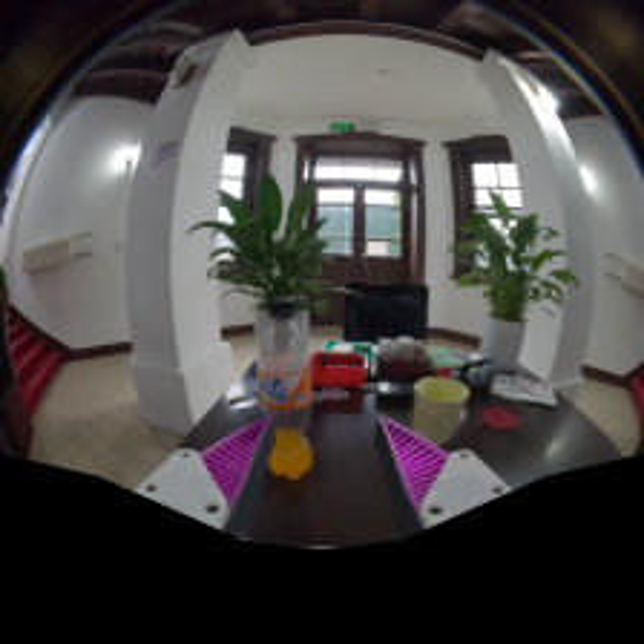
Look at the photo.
[request] Based on this photo, what's the distance between the dark table at (x=360, y=490) and the surface at (x=257, y=145)? (Unit: metres) Round it. Answer in JSON.
[reply] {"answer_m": 4.3}
[request] Estimate the distance that separates the surface at (x=432, y=159) and the surface at (x=119, y=340). (Unit: metres) Round it. Answer in JSON.
[reply] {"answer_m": 5.2}
[request] Determine whether the dark table at (x=360, y=490) is located at a distance greater than 0.4 meters from the camera. Answer in JSON.
[reply] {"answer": false}
[request] For this image, determine the depth of the surface at (x=257, y=145). (Unit: metres) Round it. Answer in JSON.
[reply] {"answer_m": 3.1}
